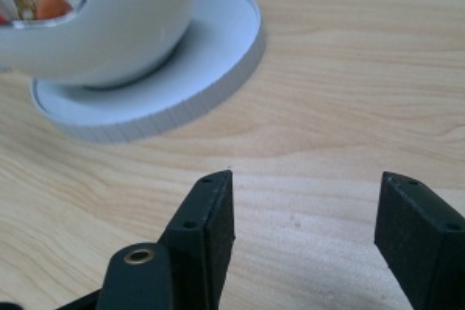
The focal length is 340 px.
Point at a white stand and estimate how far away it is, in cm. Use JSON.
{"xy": [131, 112], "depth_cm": 19.7}
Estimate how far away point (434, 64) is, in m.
0.197
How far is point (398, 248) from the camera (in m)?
0.090
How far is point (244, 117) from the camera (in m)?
0.198
